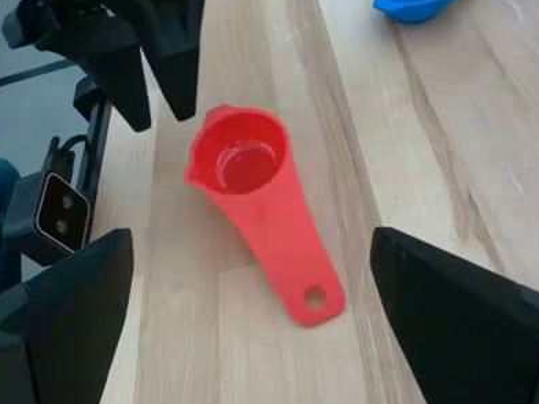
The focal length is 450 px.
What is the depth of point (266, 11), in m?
0.374
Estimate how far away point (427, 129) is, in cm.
25.7
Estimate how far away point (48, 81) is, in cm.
182.6
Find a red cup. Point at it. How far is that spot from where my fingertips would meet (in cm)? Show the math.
Where the fingertips would meet: pixel (250, 246), depth ≈ 10.9 cm
Red cup: pixel (240, 169), depth ≈ 27.5 cm
Ahead = object depth - fingertip depth = 27.5 - 10.9 = 16.6 cm
Right of the fingertips ≈ 1.0 cm
Down from the fingertips ≈ -2.0 cm
Straight-line distance = √(ahead² + right² + down²) = √(16.6² + 1.0² + (-2.0)²) = 16.7 cm
